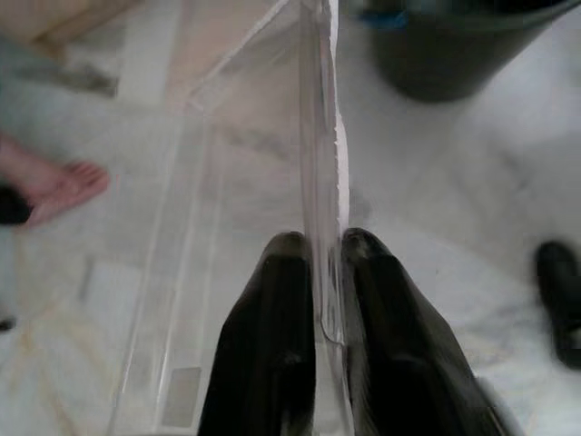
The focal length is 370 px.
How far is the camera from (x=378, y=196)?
0.633 meters

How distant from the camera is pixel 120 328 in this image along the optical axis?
72.8 centimetres

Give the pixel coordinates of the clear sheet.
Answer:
(312, 163)

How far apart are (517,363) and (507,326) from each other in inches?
2.32

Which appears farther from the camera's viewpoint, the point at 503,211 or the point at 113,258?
the point at 113,258

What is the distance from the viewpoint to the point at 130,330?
72.4cm

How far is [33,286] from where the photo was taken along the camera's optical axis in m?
0.800

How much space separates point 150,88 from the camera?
0.782m

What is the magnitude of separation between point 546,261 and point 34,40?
1064mm

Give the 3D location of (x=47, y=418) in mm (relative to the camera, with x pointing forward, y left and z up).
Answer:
(750, 501, -417)

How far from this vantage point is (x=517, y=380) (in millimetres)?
575

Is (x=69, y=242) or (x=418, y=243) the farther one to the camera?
(x=69, y=242)

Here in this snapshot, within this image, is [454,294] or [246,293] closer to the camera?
[246,293]

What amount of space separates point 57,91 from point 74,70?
0.063m

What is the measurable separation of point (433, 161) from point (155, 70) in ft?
1.954

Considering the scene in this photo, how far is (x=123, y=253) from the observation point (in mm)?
748

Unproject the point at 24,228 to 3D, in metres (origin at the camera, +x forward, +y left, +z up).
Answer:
(0.828, 0.607, -0.030)

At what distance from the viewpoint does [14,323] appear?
0.797 metres
